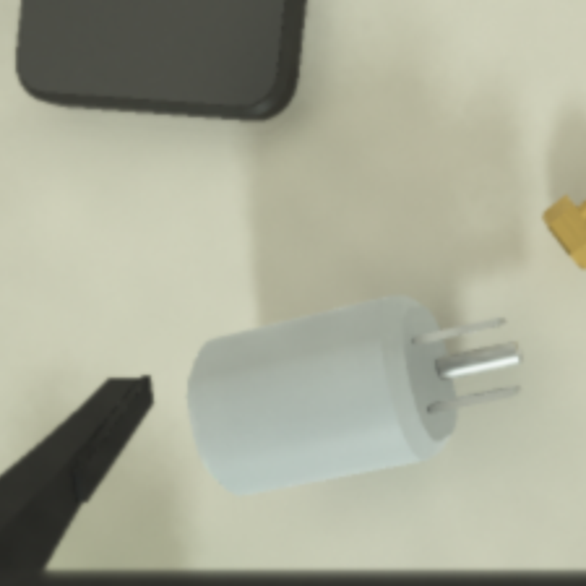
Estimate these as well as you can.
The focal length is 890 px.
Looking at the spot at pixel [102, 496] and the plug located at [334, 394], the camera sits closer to the plug located at [334, 394].
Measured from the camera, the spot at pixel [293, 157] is 8 inches away.
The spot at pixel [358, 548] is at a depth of 8 inches.
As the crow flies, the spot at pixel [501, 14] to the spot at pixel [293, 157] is 2 inches.
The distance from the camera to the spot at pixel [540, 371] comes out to 7 inches.
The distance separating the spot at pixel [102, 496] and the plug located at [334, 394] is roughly 3 inches.
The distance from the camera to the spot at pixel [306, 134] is 8 inches.
